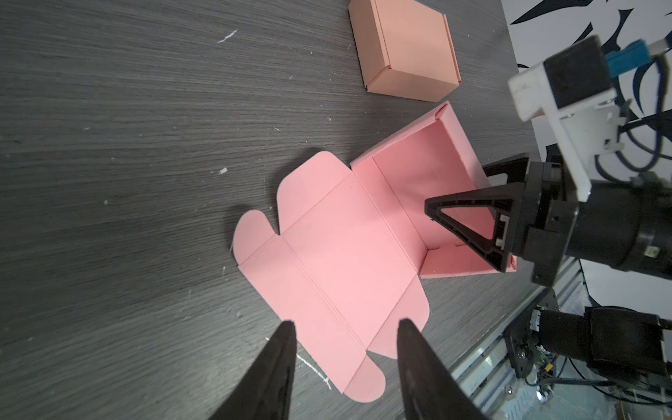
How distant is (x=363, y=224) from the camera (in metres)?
0.258

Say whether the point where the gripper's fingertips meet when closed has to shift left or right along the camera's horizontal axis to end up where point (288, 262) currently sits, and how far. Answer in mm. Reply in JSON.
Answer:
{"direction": "left", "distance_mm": 49}

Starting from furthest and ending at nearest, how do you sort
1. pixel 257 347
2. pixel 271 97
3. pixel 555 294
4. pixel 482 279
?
pixel 555 294 → pixel 482 279 → pixel 271 97 → pixel 257 347

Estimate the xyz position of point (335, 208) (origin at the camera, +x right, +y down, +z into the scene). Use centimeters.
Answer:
(-0.9, 0.8, 24.3)

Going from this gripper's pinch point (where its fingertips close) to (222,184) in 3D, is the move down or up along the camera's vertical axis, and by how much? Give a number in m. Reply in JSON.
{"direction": "up", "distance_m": 0.063}

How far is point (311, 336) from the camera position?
8.30 inches

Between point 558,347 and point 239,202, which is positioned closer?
point 239,202

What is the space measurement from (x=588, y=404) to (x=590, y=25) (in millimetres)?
755

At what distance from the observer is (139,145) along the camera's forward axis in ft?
0.547

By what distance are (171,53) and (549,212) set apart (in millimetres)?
296

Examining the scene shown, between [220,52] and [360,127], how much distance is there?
153 millimetres

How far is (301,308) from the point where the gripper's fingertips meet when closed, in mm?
128

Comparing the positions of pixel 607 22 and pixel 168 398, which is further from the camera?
pixel 607 22

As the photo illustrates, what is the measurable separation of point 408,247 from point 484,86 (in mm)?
382

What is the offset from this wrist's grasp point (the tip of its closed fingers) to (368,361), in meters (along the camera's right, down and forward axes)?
(0.024, 0.101, 0.143)

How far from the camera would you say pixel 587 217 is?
16.2 centimetres

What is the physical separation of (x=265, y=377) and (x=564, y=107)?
8.24 inches

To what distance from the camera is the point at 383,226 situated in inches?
10.71

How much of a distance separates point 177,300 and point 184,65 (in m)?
0.170

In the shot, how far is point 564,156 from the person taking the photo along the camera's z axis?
0.156 meters

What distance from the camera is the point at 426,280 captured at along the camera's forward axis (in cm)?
29.9

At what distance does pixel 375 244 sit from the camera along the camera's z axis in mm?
262

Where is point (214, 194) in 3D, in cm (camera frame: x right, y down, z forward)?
(-10.4, -0.5, 18.7)

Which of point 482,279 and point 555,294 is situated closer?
point 482,279

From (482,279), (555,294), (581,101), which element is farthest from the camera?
(555,294)

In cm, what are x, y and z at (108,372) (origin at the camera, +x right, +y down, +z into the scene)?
(-14.4, 9.8, 14.2)

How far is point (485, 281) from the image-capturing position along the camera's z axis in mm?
367
